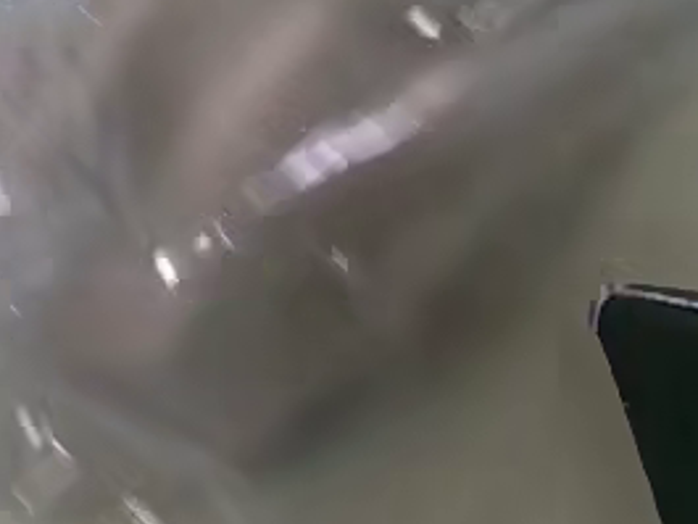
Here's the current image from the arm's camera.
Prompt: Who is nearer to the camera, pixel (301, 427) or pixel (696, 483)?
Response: pixel (696, 483)

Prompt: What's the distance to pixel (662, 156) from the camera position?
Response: 11.6 cm

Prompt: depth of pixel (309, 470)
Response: 12.9 cm

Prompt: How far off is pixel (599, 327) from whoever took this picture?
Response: 10.7 cm

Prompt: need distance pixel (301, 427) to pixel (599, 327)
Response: 4.2 cm

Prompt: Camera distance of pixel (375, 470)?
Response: 12.3 cm

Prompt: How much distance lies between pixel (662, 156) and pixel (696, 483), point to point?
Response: 3.9 cm

